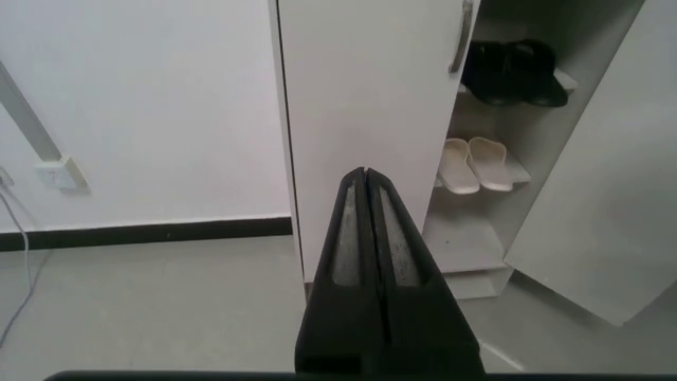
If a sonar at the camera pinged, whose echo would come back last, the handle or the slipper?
the slipper
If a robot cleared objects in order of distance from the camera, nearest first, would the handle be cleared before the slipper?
yes
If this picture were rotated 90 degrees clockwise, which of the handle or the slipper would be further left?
the slipper
